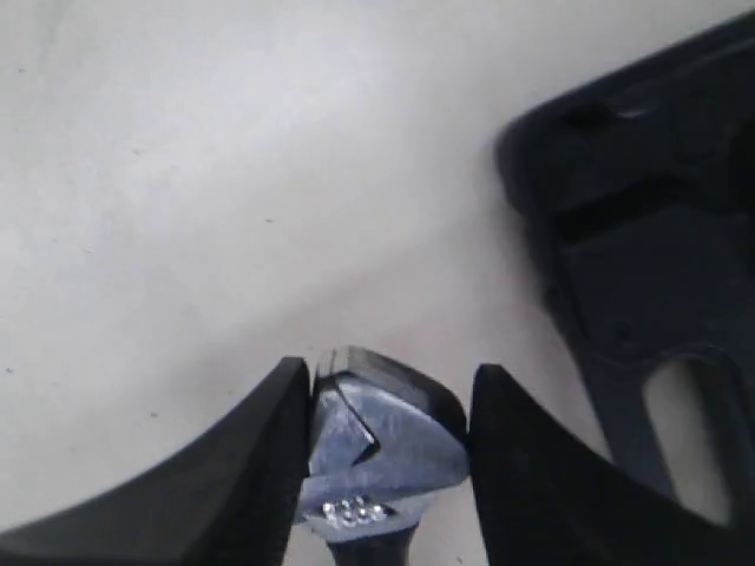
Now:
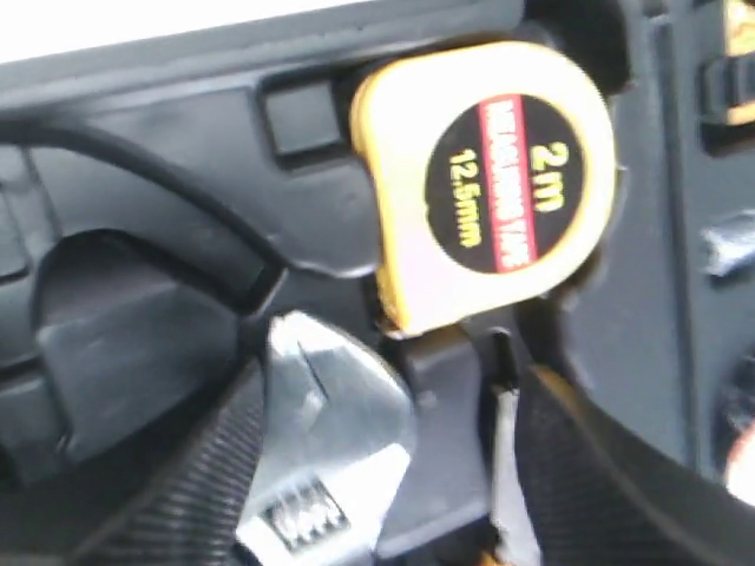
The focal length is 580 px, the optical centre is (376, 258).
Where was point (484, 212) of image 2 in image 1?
out of view
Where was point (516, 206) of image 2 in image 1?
out of view
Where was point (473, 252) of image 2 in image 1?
out of view
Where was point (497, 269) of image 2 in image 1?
out of view
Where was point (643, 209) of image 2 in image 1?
out of view
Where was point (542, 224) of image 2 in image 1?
out of view
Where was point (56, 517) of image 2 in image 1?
on the gripper
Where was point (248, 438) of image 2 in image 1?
on the gripper
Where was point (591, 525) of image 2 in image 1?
on the gripper
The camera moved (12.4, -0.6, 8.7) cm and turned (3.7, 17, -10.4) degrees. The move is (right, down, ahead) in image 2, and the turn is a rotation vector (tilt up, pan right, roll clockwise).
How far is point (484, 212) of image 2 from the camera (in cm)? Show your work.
In image 1: out of view, so can't triangulate
Depth ≈ 13.8 cm
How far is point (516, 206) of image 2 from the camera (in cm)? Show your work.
In image 1: out of view, so can't triangulate
Depth ≈ 14.0 cm
